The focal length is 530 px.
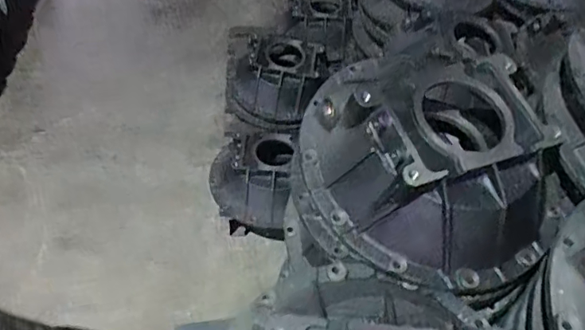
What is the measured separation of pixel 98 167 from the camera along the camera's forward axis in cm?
224.6

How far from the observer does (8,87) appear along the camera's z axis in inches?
96.96

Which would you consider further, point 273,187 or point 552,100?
point 273,187

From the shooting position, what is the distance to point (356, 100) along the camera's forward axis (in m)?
0.695

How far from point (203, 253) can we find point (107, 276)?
1.147 ft

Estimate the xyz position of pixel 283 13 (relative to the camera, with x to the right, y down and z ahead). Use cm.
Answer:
(-3.1, -53.7, 188.8)

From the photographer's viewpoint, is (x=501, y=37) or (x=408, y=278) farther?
(x=501, y=37)

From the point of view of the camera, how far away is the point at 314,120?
30.68 inches

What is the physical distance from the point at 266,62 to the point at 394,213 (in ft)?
4.108

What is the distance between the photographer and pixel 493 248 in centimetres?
71.0

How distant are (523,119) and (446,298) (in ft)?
0.844

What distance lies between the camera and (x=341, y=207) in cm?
73.7

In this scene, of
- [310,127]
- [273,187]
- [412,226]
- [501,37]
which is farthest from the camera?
[273,187]

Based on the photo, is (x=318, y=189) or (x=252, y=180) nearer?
(x=318, y=189)

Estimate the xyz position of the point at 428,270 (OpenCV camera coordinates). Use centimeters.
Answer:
(17.7, 13.7, 69.4)

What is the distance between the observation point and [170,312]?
1.639 metres

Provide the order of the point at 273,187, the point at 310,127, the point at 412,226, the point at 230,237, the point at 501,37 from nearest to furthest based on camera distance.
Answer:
the point at 412,226 < the point at 310,127 < the point at 501,37 < the point at 273,187 < the point at 230,237

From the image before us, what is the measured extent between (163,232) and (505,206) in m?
1.405

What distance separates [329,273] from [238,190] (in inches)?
37.72

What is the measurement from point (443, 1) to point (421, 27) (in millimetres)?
110

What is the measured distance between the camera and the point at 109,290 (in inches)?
71.93

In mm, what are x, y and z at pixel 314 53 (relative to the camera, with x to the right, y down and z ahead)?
(77, -382, 1826)

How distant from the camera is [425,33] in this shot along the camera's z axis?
1.326 meters
